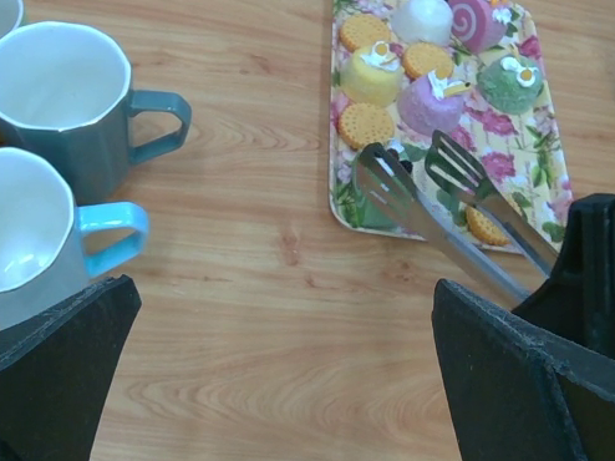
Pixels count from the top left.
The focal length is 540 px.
### Straight-line from the fingertips, is the floral tray at (512, 141) at most 80cm away?
yes

### Which way does the floral tray at (512, 141) have to go in the picture to reach the yellow cake at (372, 71)? Up or down?
up

### which way from the jaws is the yellow cake at (372, 71) in the image, right or left?
right

### So if the arm pushes the gripper 70cm forward, do the fingertips end up past the yellow cake at (372, 71) or not?
yes

